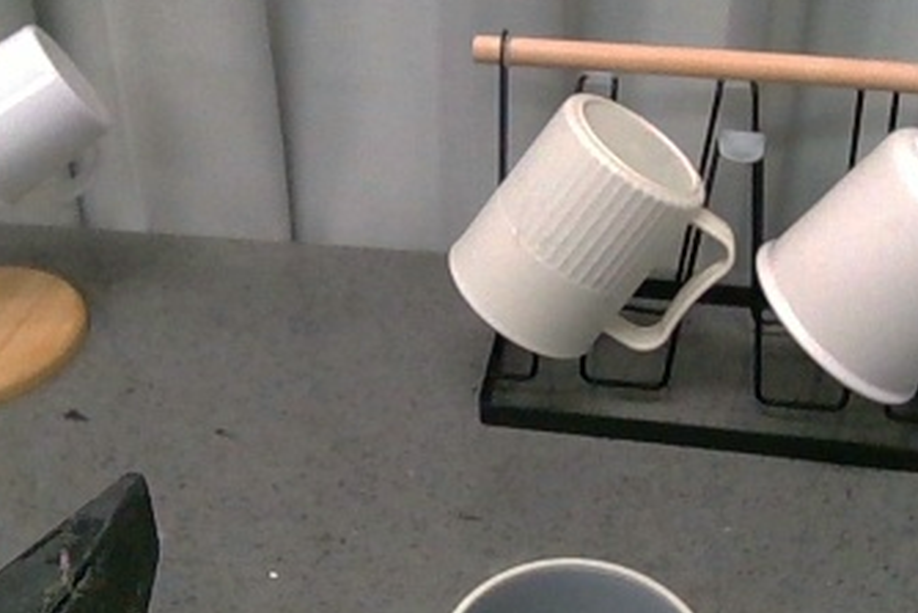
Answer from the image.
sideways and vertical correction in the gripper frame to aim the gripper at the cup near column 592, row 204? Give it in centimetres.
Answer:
Right: 3.2 cm, then down: 14.3 cm.
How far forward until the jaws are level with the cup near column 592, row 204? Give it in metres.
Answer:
0.336 m.
